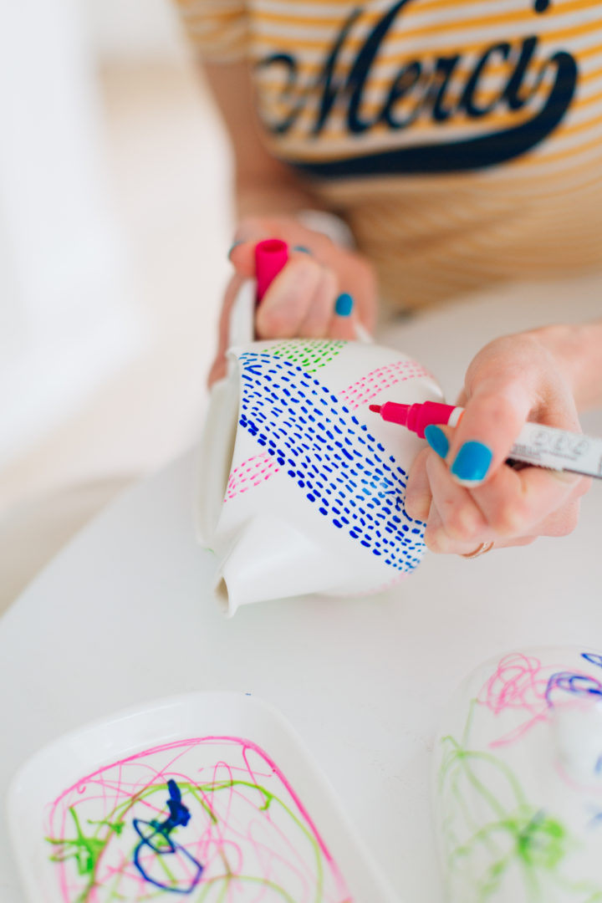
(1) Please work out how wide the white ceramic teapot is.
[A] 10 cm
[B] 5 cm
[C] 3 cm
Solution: [A]
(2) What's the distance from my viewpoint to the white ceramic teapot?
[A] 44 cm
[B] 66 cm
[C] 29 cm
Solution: [A]
